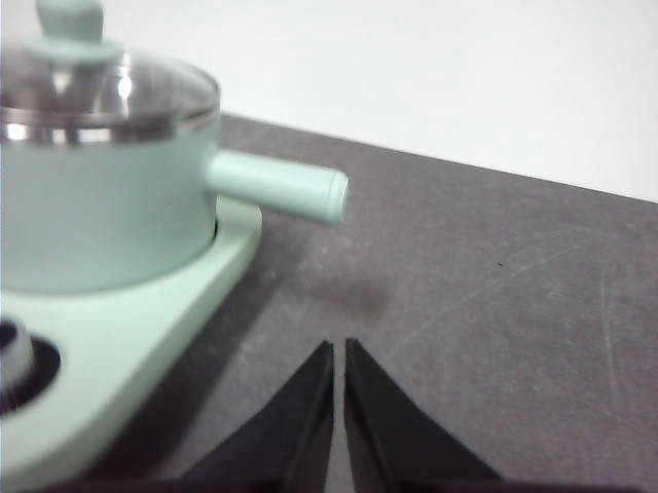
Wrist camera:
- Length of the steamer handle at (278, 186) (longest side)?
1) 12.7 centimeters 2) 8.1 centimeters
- 2)
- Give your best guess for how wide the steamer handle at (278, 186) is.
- 3.0 centimeters.
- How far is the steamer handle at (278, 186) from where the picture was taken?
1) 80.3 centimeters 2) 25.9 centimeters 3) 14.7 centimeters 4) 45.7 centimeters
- 2)
